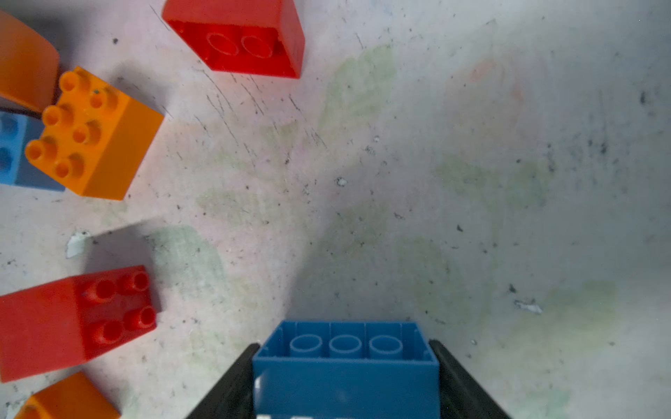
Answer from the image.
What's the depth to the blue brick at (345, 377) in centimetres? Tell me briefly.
I'd say 7.5 cm.
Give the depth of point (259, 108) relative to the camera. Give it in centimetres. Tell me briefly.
Approximately 12.1 cm.
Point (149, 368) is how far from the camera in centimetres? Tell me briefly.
12.1 cm or so.
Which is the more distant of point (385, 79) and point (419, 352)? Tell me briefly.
Probably point (385, 79).
